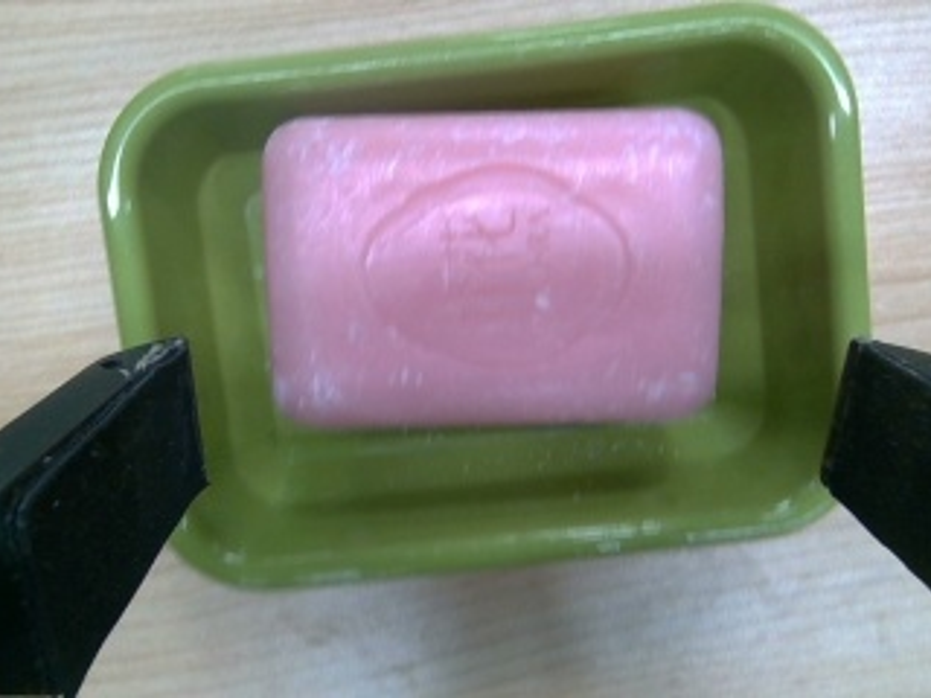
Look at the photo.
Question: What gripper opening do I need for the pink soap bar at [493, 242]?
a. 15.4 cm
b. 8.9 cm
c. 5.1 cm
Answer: c. 5.1 cm

